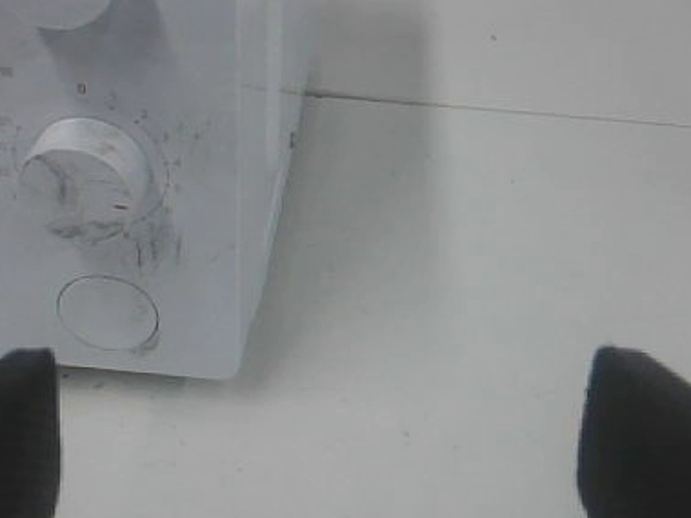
<question>How far does the hand have to reach forward to get level with the round button seen at x=106, y=311? Reply in plain English.</question>
<answer>Ignoring sideways offset, the round button seen at x=106, y=311 is ahead of the fingertips along the tool axis by 184mm.</answer>
<question>Which side would I find the round button seen at x=106, y=311 on relative to my fingers, left or right? Reply in plain English.</question>
<answer>In this image, the round button seen at x=106, y=311 sits on the gripper's left.</answer>
